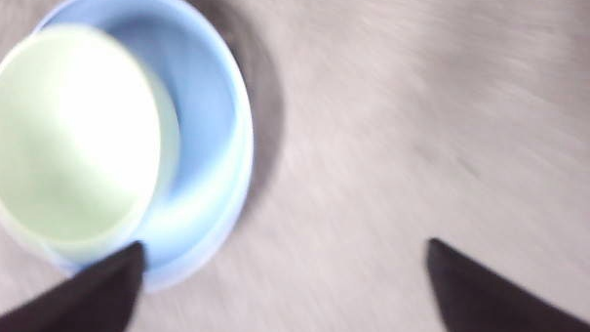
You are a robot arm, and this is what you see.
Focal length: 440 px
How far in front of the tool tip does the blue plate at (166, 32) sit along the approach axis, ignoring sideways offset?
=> 7.6 inches.
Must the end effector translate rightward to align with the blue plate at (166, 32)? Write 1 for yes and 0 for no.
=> 0
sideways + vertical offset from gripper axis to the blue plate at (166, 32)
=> 3.1 inches to the left; 1.5 inches up.
